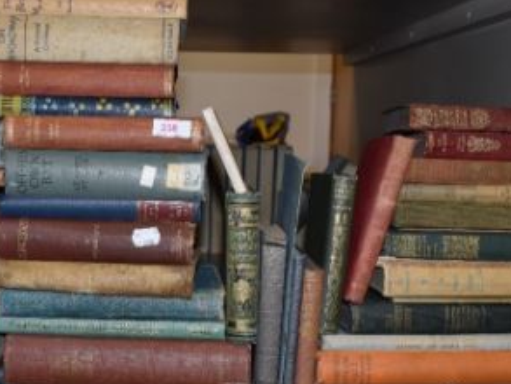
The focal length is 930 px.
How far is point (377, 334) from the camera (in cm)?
89.6
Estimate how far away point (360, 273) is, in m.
0.90
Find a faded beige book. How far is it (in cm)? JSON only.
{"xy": [82, 4], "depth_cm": 87.1}
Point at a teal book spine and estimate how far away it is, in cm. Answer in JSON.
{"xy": [114, 329], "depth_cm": 87.9}
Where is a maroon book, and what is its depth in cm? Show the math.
Location: (126, 363)
Edge pixels: (4, 360), (248, 369)
Size in pixels = sqrt((248 - 4)^2 + (369 - 360)^2) = 244 px
True size: about 22.9 cm
Distance from the camera = focal length * true size / size in pixels = 930 * 22.9 / 244 = 87.3 cm
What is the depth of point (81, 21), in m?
0.87
